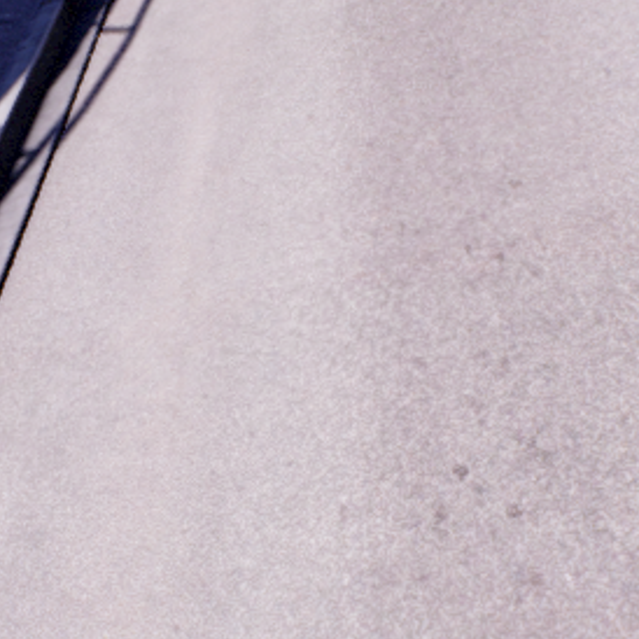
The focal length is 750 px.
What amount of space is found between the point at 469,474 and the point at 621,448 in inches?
23.4

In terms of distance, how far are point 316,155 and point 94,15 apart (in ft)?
14.2

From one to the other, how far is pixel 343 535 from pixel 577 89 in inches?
124

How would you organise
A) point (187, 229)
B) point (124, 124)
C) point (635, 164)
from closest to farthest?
point (635, 164) < point (187, 229) < point (124, 124)

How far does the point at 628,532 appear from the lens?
2.83 metres

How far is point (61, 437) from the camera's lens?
402 cm

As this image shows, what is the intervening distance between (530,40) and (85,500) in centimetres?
409

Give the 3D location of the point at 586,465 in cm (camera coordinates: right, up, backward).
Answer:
(105, -60, -307)

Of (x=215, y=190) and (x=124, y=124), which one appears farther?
(x=124, y=124)

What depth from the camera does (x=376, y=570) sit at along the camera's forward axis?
298cm

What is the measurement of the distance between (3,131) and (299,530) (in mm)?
4861

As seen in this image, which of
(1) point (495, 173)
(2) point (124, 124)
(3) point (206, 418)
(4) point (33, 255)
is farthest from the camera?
(2) point (124, 124)

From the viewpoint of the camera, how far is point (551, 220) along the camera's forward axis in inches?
161

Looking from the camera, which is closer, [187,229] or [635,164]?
[635,164]

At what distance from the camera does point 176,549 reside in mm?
3307

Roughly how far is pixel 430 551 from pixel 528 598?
41 centimetres

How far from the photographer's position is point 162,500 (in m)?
3.52

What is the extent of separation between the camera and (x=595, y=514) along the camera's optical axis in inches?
115

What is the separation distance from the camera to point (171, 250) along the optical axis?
492cm

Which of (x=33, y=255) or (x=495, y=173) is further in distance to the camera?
(x=33, y=255)

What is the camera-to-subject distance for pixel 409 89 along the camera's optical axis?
536cm

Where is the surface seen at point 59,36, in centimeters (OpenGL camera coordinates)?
(-273, 289, -783)

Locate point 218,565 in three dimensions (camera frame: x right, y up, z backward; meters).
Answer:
(-0.46, -1.10, -3.19)
